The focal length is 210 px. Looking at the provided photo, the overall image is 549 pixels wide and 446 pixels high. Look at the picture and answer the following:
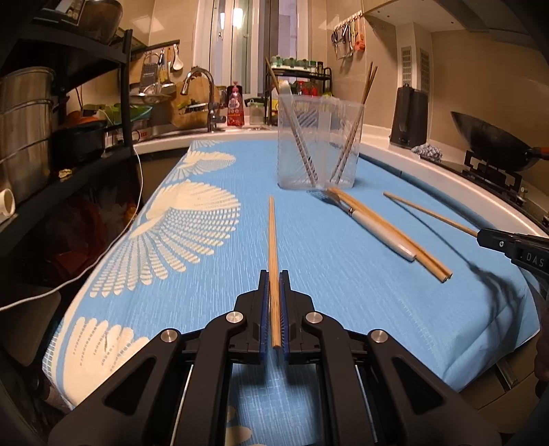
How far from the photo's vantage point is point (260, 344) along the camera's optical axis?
0.067 meters

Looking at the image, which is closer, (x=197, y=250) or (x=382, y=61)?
(x=197, y=250)

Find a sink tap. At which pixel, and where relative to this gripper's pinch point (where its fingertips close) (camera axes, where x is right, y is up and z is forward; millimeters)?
[211,98], offset (-354, 732, 867)

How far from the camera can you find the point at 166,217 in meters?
0.243

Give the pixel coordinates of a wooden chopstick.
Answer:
(272, 240)

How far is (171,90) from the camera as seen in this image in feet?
3.167

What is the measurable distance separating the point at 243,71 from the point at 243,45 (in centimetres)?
21.5

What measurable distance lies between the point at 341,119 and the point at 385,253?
23.1 centimetres

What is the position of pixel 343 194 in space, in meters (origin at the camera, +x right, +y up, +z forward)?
(0.110, 0.045, 0.322)

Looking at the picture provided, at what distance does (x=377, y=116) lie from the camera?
35.10 inches

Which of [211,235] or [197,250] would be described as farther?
[211,235]

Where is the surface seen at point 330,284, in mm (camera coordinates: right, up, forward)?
(44, -49, 160)

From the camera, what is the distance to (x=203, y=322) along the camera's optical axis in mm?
126

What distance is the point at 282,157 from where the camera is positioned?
1.083ft

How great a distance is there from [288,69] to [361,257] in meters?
1.230

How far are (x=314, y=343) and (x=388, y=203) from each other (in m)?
0.301

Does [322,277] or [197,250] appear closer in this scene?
[322,277]

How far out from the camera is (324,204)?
0.297m

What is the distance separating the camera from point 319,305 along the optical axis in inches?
5.58

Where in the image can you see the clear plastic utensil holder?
(318, 151)
